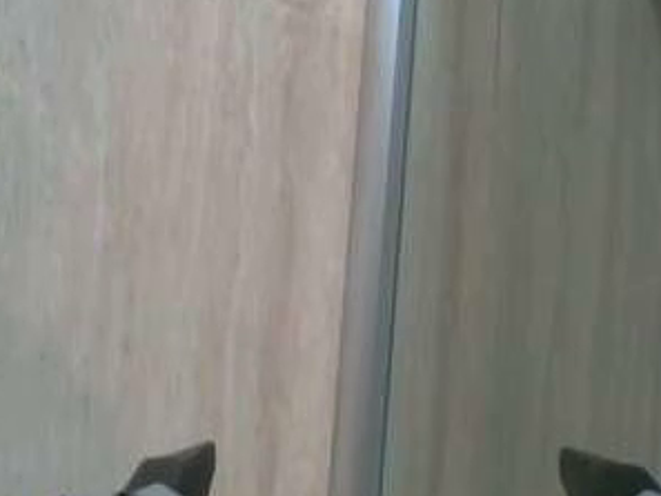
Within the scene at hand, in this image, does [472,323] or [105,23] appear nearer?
[105,23]

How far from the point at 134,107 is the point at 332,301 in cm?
22.7

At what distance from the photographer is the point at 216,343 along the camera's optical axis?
58.2 cm

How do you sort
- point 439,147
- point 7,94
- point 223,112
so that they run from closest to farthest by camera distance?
1. point 7,94
2. point 223,112
3. point 439,147

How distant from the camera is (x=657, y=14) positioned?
108.4 centimetres

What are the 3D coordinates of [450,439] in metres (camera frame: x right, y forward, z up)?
(0.117, 0.709, -0.140)

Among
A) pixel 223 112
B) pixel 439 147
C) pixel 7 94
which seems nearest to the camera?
pixel 7 94

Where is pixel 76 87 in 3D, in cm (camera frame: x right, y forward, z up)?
(-17.2, 49.5, 8.2)

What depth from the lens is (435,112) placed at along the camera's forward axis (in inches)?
27.39

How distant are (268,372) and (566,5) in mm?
416

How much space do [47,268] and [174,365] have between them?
113 millimetres

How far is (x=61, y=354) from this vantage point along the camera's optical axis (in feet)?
1.633

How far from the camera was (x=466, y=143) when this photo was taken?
2.412 ft

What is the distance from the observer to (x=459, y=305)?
731 millimetres

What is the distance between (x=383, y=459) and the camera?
659 mm

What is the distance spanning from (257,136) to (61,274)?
17.9 cm

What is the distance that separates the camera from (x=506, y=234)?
75.4 cm

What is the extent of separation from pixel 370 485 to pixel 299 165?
8.73 inches

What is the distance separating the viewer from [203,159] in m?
0.566

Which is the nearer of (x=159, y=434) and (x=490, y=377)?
(x=159, y=434)

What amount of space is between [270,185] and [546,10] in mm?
339

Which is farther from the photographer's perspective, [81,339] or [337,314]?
[337,314]

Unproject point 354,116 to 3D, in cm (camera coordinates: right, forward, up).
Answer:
(2.2, 67.1, 9.2)
